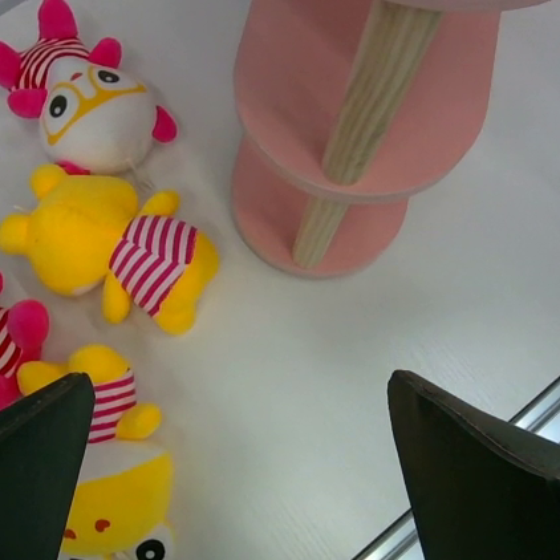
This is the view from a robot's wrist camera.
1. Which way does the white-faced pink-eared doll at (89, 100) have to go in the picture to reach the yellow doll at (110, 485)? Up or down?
down
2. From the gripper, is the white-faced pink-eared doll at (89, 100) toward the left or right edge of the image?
left
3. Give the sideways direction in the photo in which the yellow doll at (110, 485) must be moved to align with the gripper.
right
